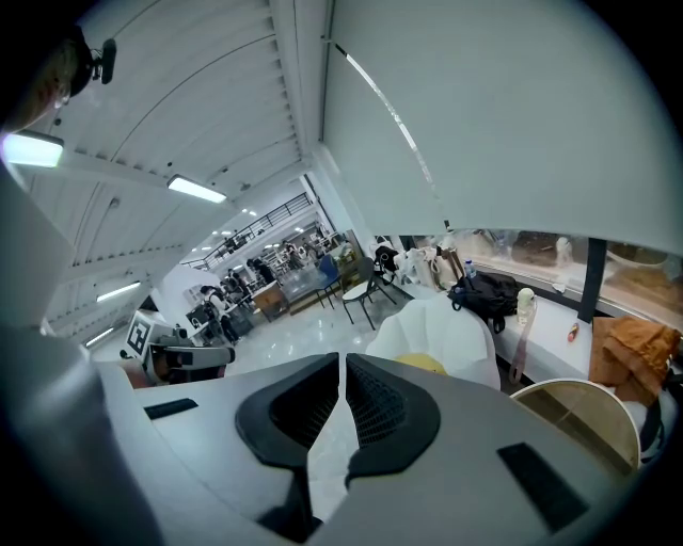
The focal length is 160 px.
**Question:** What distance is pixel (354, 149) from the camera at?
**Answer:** about 5.0 feet

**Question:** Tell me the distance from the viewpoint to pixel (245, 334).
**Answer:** about 11.6 feet

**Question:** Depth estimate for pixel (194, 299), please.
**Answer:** about 12.8 feet

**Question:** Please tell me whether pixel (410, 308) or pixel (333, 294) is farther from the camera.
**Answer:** pixel (333, 294)

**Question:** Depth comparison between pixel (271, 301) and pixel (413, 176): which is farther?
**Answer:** pixel (271, 301)

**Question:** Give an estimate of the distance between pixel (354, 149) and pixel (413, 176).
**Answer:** about 3.1 feet

